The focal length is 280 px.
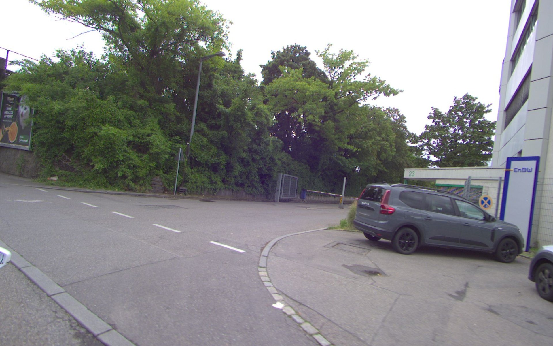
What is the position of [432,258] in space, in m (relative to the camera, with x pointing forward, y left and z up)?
(6.83, -3.73, -1.80)

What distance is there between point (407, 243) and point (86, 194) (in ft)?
39.6

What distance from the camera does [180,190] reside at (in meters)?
16.2

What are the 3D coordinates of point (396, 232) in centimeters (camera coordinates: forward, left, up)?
(683, -284, -120)

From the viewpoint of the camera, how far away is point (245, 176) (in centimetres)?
2099

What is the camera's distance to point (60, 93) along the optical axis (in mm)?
13790

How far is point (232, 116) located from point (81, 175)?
8.90 m

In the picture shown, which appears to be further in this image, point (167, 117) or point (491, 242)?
point (167, 117)

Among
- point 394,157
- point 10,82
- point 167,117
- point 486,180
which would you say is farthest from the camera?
point 394,157

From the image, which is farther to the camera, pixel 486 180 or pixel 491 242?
pixel 486 180

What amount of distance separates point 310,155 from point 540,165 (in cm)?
2105

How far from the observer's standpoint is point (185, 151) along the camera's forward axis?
16.7m

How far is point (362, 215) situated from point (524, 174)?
634 cm

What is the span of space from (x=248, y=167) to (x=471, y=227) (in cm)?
1553

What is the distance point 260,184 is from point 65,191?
1328 centimetres

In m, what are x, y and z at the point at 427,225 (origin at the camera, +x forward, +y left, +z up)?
(6.96, -3.67, -1.06)

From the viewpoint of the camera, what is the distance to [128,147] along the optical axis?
48.6ft

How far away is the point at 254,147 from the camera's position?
21.6 m

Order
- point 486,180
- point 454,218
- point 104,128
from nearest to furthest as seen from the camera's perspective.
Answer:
1. point 454,218
2. point 104,128
3. point 486,180

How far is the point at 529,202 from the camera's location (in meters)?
9.26

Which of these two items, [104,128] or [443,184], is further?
[443,184]

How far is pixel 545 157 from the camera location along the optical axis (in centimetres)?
1114

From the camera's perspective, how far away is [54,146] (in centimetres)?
1342
